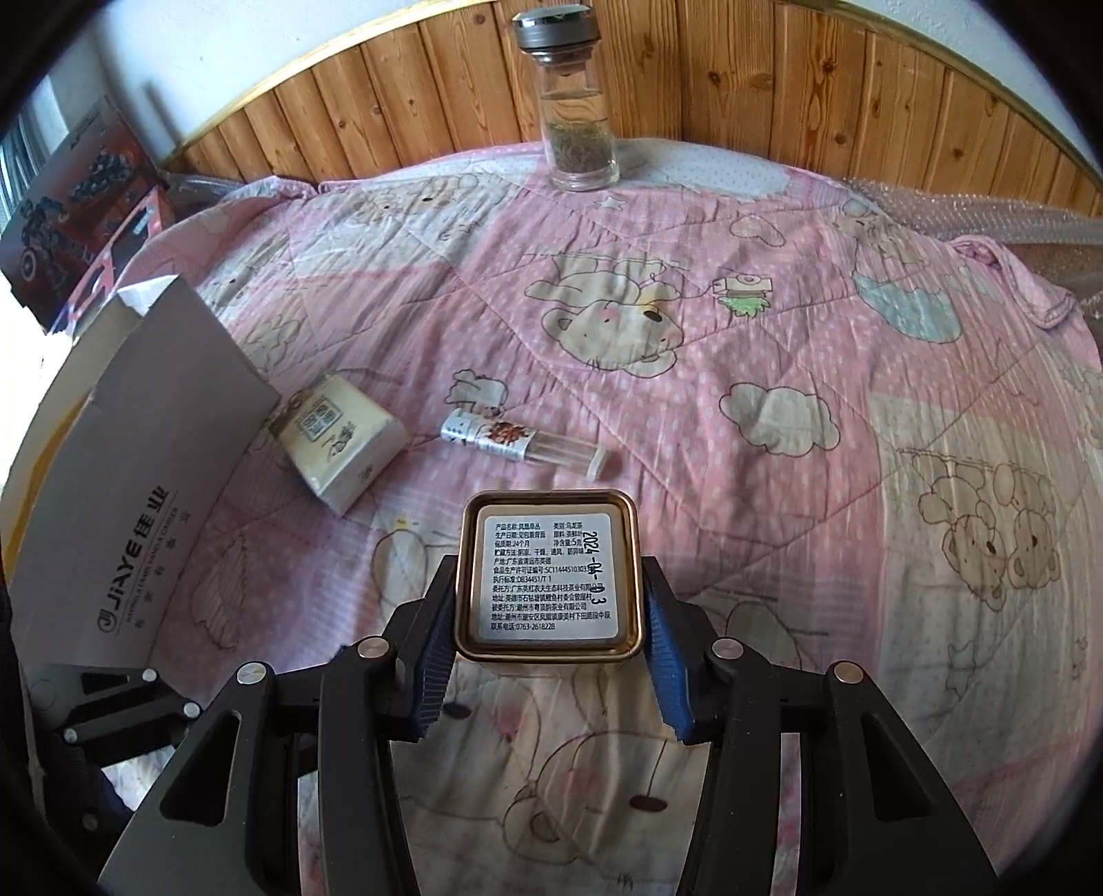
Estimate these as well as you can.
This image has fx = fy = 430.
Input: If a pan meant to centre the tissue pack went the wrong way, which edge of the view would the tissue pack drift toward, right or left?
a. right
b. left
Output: b.
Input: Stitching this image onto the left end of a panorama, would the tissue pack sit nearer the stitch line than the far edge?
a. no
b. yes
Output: a.
